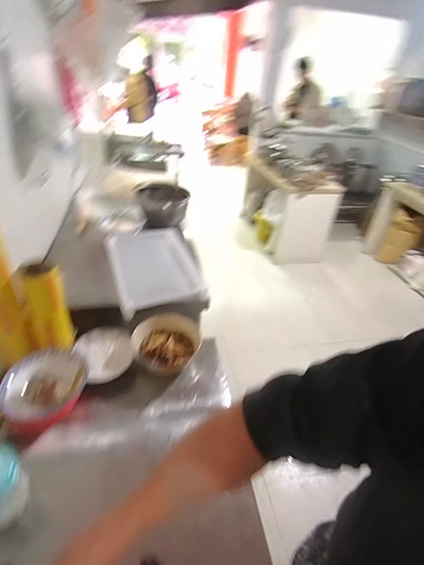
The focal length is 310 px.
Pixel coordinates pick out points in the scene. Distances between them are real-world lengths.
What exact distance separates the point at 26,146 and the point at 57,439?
91.5cm

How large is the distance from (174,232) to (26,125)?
0.62m

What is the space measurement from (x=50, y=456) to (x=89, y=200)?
4.041 ft

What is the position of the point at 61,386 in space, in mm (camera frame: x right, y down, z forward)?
(-357, 246, 728)

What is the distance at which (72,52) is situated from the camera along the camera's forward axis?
4.434ft

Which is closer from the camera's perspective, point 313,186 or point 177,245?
point 177,245

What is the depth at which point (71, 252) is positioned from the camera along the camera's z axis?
1.34 m

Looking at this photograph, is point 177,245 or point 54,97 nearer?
point 177,245

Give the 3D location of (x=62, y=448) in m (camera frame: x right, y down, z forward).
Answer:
(-0.359, 0.400, 0.739)

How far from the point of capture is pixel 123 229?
1.32 m

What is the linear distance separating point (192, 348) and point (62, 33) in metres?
1.42

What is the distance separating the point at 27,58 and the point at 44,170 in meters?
0.65

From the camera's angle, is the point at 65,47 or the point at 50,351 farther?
the point at 65,47

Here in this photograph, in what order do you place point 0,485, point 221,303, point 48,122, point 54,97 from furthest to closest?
point 221,303
point 54,97
point 48,122
point 0,485

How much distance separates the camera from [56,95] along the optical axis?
1.42 meters

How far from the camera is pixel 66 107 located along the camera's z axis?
1499mm

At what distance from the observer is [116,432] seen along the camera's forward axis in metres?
0.77

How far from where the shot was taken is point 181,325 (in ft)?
3.21

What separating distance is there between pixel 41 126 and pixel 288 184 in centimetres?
220.8

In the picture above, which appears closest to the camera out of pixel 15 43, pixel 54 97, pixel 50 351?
pixel 50 351

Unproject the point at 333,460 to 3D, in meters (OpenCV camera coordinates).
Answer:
(0.114, 0.167, 0.288)

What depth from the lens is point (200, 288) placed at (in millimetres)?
1055

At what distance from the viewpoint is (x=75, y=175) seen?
1.58 m
